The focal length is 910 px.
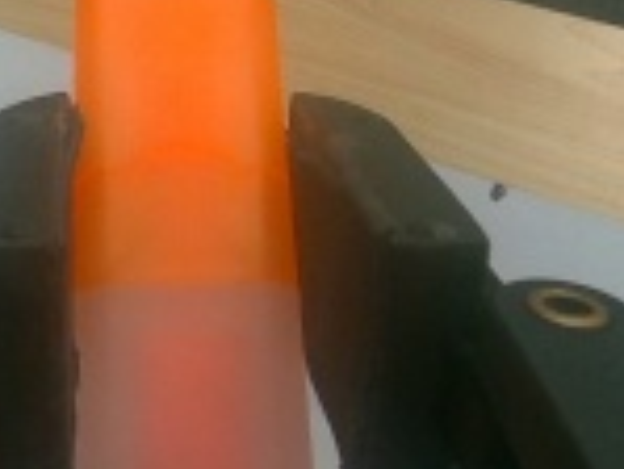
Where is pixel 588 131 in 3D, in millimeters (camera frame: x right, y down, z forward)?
(87, -34, 318)

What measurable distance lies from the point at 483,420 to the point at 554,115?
0.846 feet

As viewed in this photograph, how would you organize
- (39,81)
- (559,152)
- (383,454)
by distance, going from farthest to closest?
1. (559,152)
2. (39,81)
3. (383,454)

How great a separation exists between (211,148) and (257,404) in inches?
1.00

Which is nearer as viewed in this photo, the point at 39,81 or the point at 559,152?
the point at 39,81

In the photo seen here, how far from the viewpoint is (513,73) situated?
1.083 ft

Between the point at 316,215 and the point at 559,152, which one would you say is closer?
the point at 316,215

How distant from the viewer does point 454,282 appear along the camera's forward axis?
0.254 feet

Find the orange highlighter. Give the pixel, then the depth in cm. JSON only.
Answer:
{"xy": [177, 307], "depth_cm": 8.5}

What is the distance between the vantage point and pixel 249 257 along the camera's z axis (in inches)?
3.50

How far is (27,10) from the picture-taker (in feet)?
1.092

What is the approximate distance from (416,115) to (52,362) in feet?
0.835

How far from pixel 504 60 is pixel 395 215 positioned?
269 millimetres

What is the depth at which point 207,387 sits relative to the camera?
3.29 inches

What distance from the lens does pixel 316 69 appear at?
0.325m

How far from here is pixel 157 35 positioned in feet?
0.311

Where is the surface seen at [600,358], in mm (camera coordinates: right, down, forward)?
(20, 9, 72)

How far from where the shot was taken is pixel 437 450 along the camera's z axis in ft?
0.273
